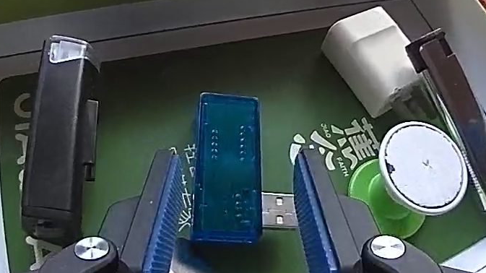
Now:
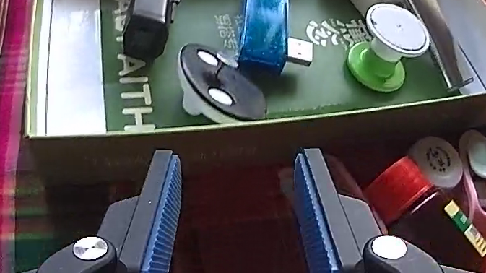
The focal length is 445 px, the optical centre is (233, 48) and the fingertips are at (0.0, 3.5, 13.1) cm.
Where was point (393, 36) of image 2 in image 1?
[418, 187]
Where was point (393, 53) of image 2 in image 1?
[417, 212]
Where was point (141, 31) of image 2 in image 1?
[43, 227]
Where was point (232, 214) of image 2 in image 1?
out of view
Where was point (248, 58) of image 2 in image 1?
[205, 238]
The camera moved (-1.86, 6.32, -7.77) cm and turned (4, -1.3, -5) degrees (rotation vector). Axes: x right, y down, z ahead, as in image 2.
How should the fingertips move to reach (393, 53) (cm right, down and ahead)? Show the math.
Same point in image 1: (417, 212)
Lens distortion: significant, but it mostly cancels in the depth
Without the rotation = (417, 212) rotated by (-4, 1.3, 5) degrees = (418, 267)
Parallax in y = 267 − 53 = 214 px
Pixels from centre = 267 − 48 = 219 px
Depth = (focal length × move down − pixels from centre × move ahead) ÷ parallax = (445 × 6.32 − 219 × (-7.77)) ÷ 214 = (2812.4 − (-1701.63)) ÷ 214 = 4514.03 ÷ 214 = 21.1 cm
Right of the camera ≈ 8.0 cm
Down from the camera ≈ 0.3 cm
From the fingertips = (right, down, depth) − fingertips = (8.0, 0.3, 21.1) − (0.0, 3.5, 13.1) = (8.0, -3.2, 8.0) cm
Between the fingers? no
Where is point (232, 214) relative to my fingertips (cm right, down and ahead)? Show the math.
Same point in image 1: out of view, so can't triangulate
Depth ≈ 16.3 cm
Right of the camera ≈ 0.0 cm
Down from the camera ≈ 6.4 cm
From the fingertips = (right, down, depth) − fingertips = (0.0, 6.4, 16.3) − (0.0, 3.5, 13.1) = (0.0, 2.9, 3.2) cm
Between the fingers? no
